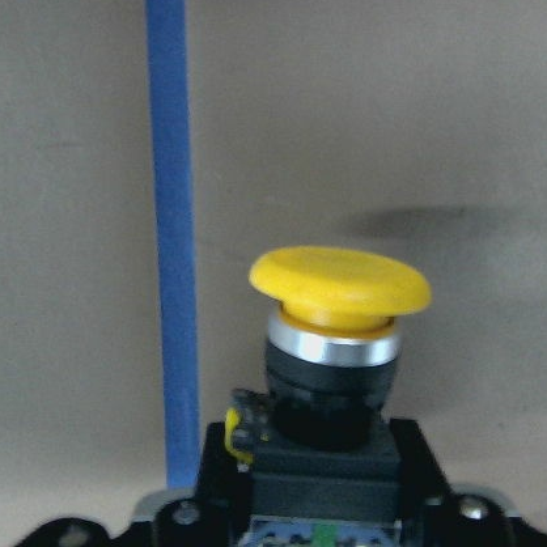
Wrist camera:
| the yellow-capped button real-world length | 43 mm. |
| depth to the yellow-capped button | 132 mm. |
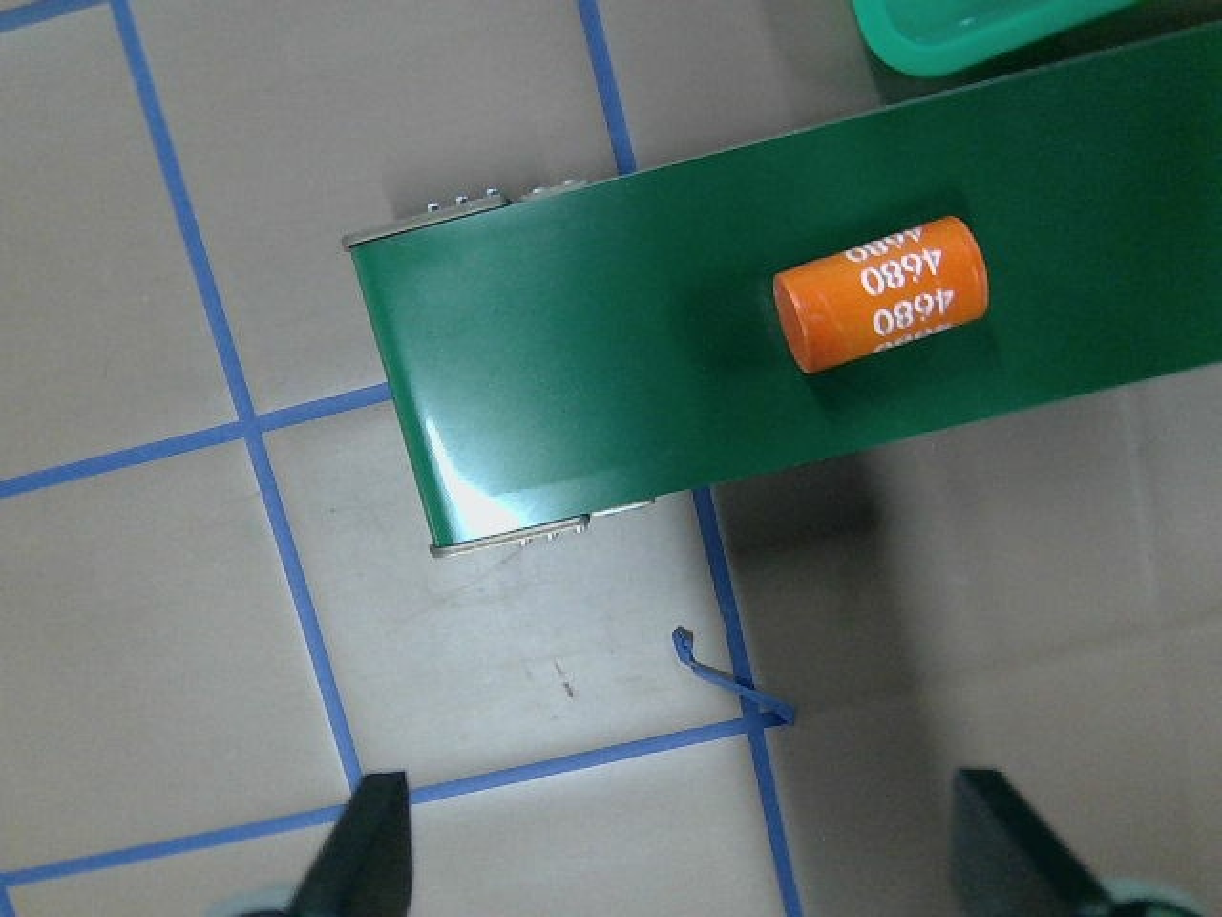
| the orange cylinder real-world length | 86 mm. |
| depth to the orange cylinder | 369 mm. |
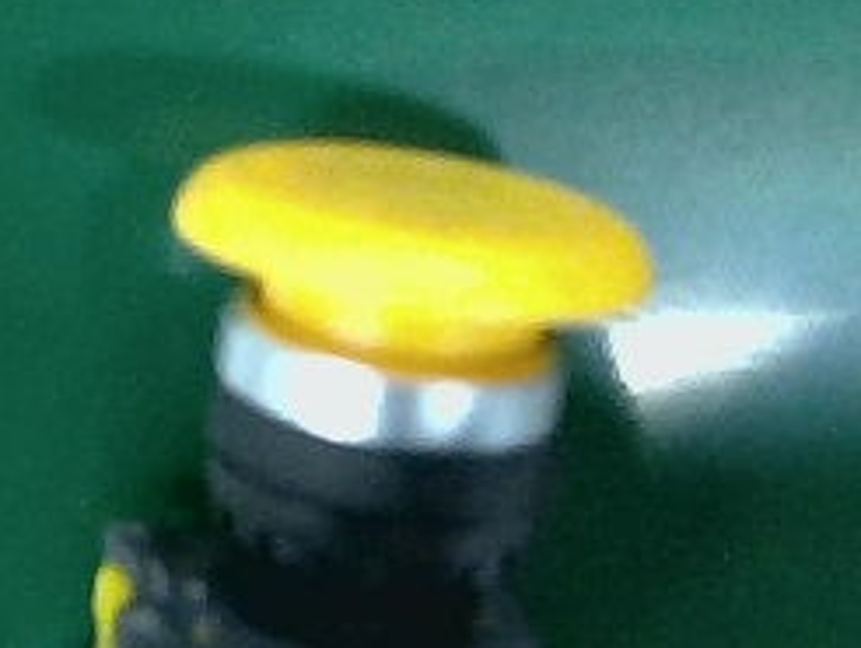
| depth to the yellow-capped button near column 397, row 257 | 126 mm. |
